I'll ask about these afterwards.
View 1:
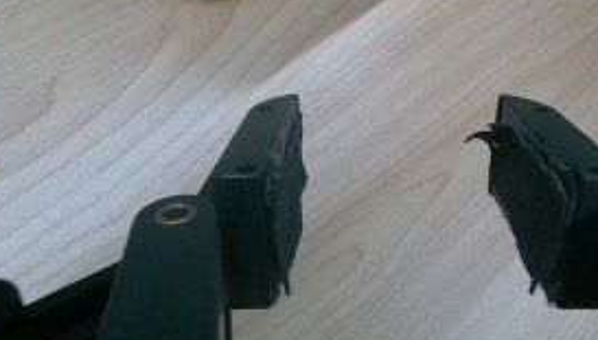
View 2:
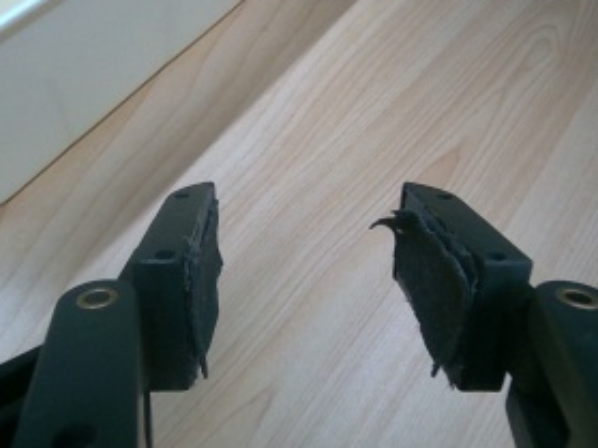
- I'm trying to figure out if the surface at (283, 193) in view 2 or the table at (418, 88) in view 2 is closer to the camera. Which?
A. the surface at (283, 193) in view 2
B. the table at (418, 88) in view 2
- A. the surface at (283, 193) in view 2
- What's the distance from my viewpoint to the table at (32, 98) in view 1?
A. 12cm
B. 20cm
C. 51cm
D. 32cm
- B. 20cm
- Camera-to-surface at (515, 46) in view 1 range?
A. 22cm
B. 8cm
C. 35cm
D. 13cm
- A. 22cm
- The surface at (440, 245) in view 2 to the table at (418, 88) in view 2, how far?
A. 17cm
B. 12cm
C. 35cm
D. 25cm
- A. 17cm
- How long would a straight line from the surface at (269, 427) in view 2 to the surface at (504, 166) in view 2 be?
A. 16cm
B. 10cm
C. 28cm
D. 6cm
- A. 16cm
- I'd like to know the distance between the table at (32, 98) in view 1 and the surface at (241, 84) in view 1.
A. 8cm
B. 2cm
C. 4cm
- A. 8cm
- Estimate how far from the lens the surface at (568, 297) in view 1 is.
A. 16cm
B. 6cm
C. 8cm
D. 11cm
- C. 8cm
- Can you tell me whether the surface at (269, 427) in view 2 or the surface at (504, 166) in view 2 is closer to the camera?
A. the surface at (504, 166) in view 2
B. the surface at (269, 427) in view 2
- B. the surface at (269, 427) in view 2
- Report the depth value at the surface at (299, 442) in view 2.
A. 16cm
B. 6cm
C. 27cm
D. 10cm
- A. 16cm
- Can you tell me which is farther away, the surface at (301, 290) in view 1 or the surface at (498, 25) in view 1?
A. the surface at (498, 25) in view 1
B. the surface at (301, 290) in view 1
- A. the surface at (498, 25) in view 1
